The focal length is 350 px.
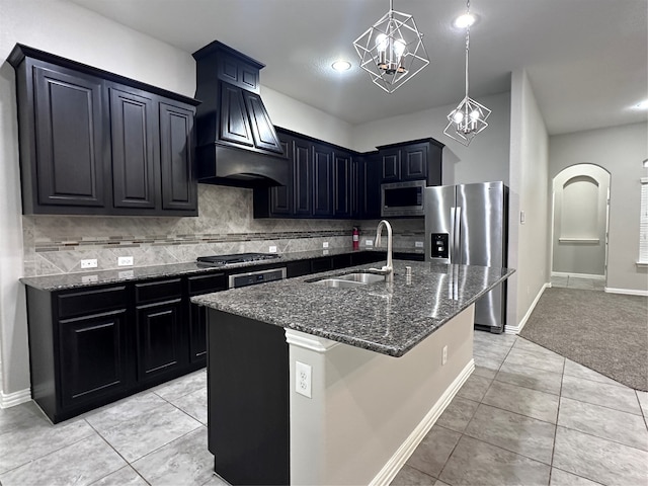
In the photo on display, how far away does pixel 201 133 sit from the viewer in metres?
3.20

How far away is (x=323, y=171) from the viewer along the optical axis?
4.79 metres

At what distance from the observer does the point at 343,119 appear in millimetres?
5703

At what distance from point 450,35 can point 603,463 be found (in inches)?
130

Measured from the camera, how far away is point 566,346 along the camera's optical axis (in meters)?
3.58

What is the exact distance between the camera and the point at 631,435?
6.85ft

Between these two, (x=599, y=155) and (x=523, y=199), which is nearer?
(x=523, y=199)

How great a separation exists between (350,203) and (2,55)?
3989 millimetres

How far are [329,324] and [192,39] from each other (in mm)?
3172

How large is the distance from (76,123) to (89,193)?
1.62ft

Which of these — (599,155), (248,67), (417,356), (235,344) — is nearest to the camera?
(235,344)

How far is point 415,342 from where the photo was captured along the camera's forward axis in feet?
3.40

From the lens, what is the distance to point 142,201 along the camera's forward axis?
9.20 ft

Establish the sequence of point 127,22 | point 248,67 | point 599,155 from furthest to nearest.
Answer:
point 599,155
point 248,67
point 127,22

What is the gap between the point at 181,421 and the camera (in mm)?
2219

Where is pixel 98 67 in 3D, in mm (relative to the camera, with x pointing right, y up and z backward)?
(-1823, 1421, -2799)

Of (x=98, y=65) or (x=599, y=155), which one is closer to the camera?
(x=98, y=65)

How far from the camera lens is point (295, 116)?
4.79 meters

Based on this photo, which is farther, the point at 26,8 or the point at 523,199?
the point at 523,199

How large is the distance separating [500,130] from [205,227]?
156 inches

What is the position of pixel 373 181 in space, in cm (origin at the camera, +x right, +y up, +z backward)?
(76, 94, -534)

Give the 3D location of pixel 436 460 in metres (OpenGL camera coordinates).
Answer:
(0.61, -1.18, -1.88)

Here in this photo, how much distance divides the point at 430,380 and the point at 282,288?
114 cm
